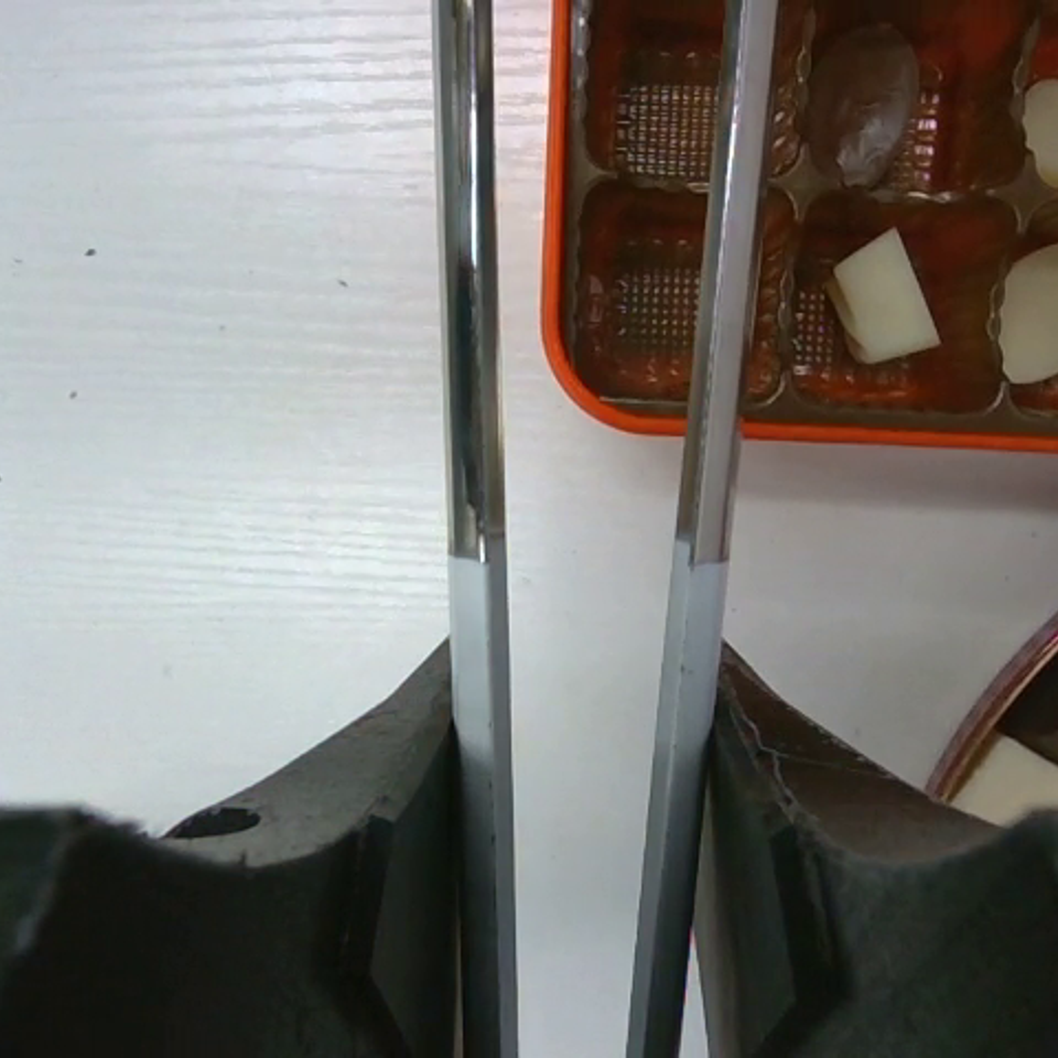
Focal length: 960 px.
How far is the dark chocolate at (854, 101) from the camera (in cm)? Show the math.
Actual span ≈ 2.3 cm
Edges: (807, 86), (909, 120)
Span in pixels = sqrt((909 - 807)^2 + (120 - 86)^2) = 108 px
Depth = focal length * actual span / span in pixels = 960 * 2.3 / 108 = 20.4 cm
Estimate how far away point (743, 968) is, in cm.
9.3
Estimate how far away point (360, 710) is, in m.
0.254
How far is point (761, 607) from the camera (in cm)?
24.6
